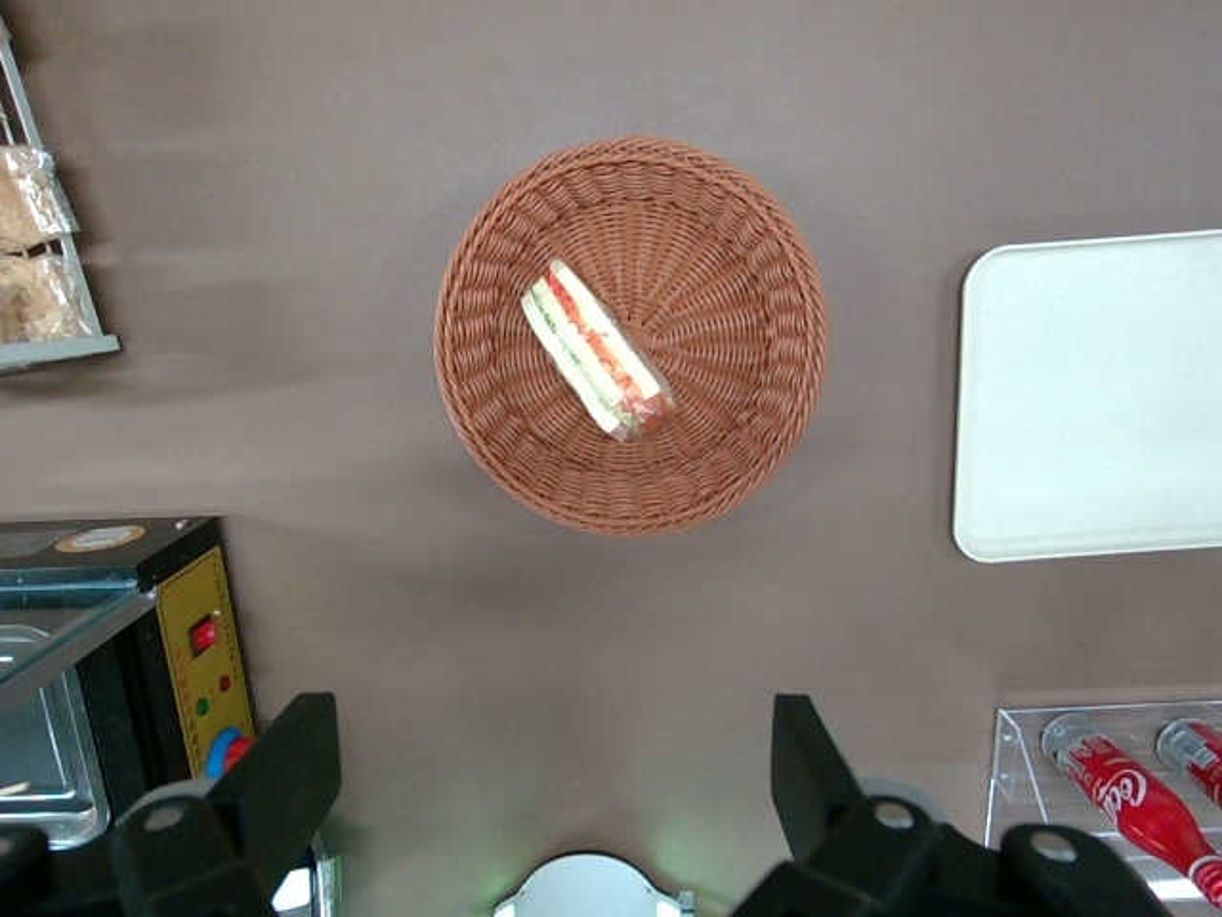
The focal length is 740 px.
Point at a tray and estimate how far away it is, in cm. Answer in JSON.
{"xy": [1089, 402], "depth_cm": 61.1}
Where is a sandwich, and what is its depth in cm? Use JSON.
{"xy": [596, 354], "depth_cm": 51.1}
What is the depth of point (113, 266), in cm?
59.2
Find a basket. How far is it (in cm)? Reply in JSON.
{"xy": [755, 430], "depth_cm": 59.2}
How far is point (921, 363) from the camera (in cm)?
60.7
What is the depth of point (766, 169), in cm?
57.1
